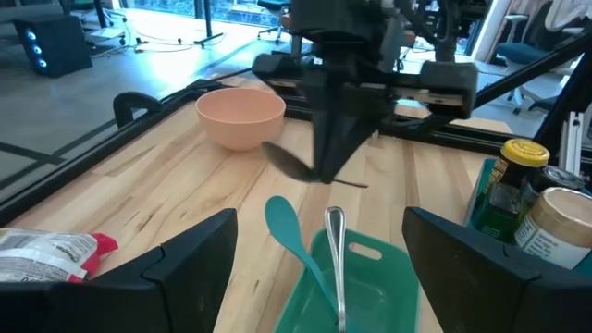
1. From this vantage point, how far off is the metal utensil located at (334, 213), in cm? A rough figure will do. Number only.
31
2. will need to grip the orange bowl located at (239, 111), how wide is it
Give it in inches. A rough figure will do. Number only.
5
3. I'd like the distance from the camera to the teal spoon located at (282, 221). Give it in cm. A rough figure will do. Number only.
31
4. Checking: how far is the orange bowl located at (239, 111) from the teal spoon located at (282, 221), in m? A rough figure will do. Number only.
0.32
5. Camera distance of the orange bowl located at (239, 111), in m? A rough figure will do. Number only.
0.57
